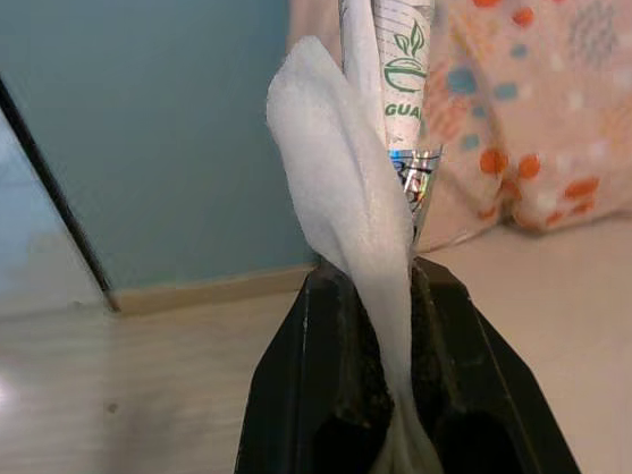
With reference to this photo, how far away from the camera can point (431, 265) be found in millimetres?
78

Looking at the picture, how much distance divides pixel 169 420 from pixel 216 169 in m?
0.474

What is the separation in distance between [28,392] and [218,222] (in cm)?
49.9

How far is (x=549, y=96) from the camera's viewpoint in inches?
19.05

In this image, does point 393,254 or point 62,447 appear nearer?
point 393,254

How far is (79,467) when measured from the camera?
32.50 inches

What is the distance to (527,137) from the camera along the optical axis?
492 mm

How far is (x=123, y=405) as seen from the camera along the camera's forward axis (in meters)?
0.876

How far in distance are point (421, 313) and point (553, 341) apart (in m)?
0.429

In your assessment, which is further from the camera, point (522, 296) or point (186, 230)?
point (186, 230)

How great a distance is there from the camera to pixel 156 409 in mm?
866

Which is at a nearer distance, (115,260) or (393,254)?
(393,254)

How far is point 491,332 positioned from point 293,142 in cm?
5.1

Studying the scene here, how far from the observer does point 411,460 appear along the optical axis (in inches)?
2.60

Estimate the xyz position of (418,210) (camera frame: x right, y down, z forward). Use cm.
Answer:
(2.1, -0.6, 9.6)

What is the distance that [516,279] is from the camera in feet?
1.612

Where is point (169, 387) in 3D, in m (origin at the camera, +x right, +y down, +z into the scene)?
(-0.284, 0.292, 0.890)
